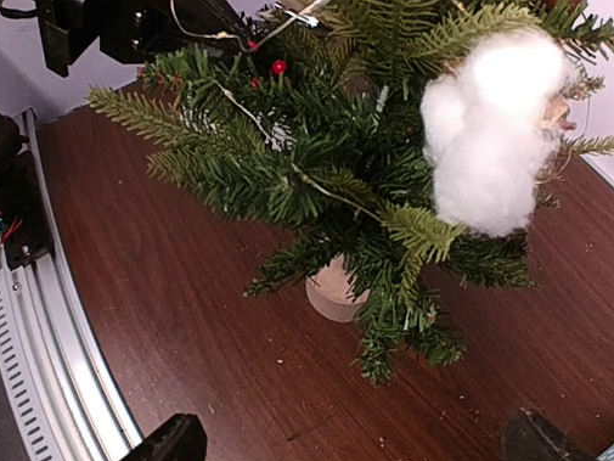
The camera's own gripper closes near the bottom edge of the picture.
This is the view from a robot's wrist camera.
Figure out whether the metal rail near (x=39, y=333) lies left or right of the hand. -> left
Moving forward 41 cm along where it's aimed, does the hand stay short of the metal rail near (x=39, y=333)? (yes/no) -> No.
